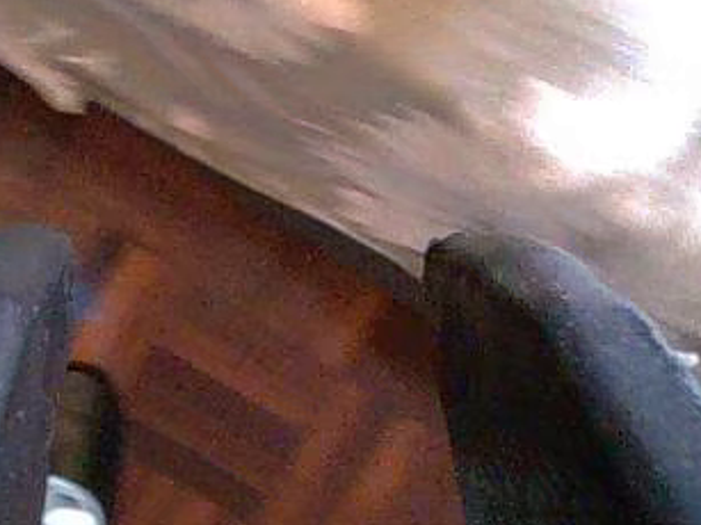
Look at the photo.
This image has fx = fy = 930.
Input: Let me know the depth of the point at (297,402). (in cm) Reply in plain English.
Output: The range from the camera to the point at (297,402) is 67.7 cm.
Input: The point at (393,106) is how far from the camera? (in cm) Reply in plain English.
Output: The point at (393,106) sits 27.5 cm from the camera.
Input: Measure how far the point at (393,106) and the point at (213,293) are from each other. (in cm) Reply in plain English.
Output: A straight line from the point at (393,106) to the point at (213,293) would be 40.6 cm long.
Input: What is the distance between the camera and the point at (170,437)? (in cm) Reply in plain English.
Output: The scene depth at the point at (170,437) is 65.8 cm.
